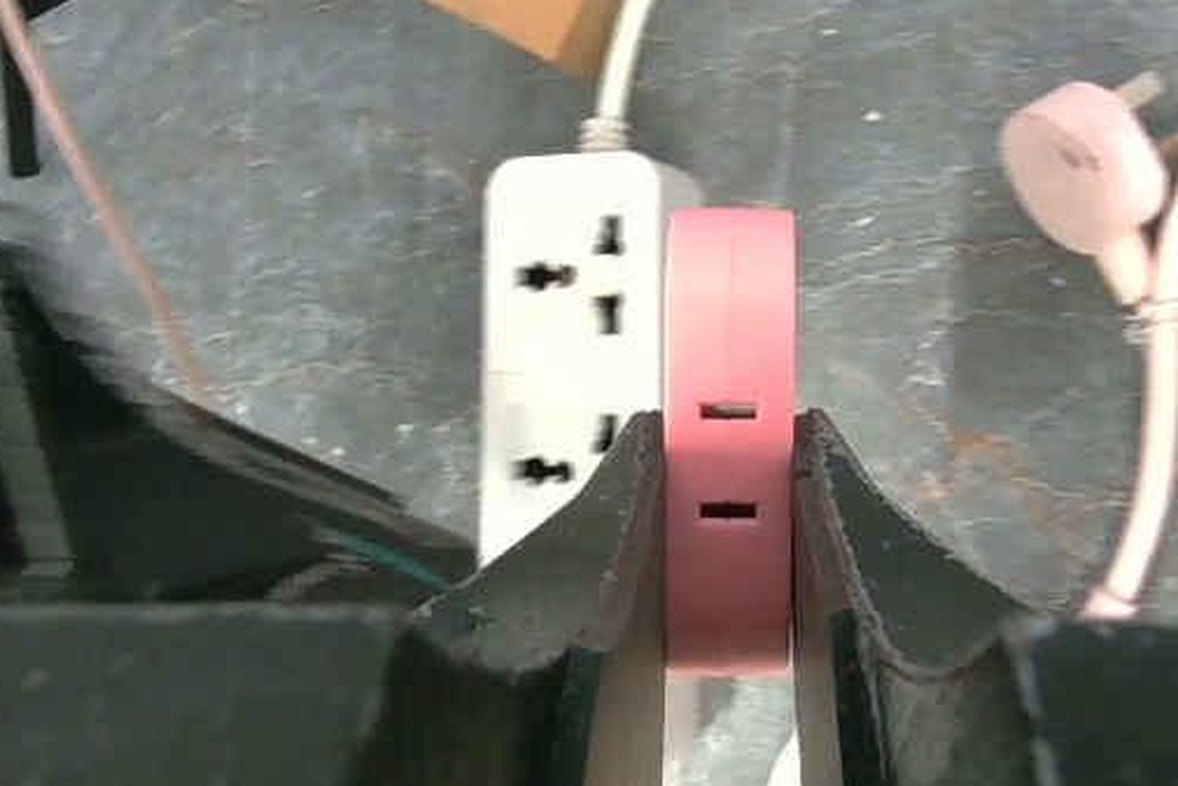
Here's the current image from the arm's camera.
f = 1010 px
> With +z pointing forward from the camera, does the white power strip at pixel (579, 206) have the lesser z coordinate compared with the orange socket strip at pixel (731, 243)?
no
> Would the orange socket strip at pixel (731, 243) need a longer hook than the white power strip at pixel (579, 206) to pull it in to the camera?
no
